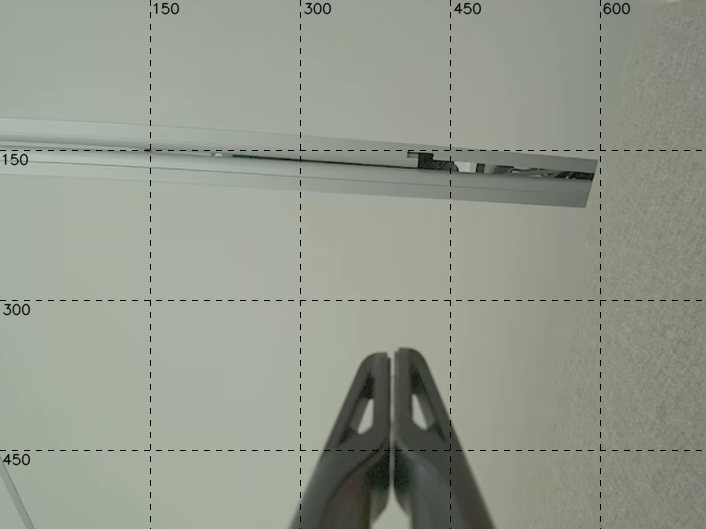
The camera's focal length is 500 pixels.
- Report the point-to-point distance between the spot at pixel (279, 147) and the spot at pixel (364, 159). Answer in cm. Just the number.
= 9.4
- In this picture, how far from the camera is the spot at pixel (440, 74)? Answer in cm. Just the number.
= 51.5
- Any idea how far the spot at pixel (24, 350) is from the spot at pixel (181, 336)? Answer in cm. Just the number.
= 23.9
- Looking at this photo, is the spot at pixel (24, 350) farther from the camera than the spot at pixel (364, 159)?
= yes
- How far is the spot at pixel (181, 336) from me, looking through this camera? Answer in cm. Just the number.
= 68.4
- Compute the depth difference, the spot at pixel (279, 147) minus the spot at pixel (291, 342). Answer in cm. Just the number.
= -11.7
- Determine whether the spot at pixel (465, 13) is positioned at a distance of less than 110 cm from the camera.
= yes
